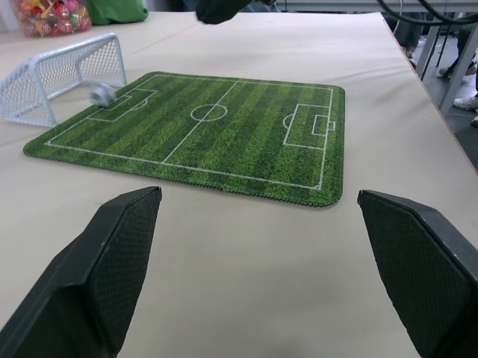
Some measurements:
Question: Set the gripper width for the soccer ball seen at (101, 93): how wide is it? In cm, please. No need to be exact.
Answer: about 2 cm

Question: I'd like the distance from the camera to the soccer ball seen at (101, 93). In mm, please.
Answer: about 278 mm

